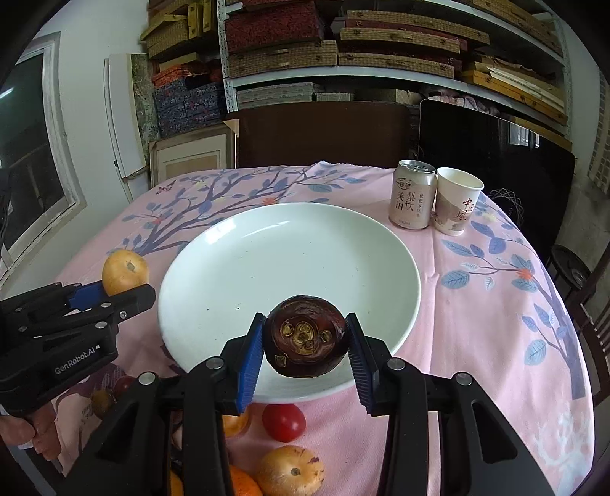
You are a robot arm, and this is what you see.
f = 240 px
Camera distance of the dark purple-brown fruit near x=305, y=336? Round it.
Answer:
Its depth is about 0.10 m.
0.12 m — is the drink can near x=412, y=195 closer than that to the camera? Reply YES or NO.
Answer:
NO
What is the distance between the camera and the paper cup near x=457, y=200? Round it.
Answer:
I'd say 0.26 m.
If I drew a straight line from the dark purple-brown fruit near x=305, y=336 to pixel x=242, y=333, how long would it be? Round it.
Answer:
My estimate is 0.12 m.
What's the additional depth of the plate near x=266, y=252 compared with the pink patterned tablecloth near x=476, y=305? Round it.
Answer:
The plate near x=266, y=252 is 0.09 m farther back.
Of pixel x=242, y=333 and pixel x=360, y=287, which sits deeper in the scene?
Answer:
Pixel x=360, y=287 is farther.
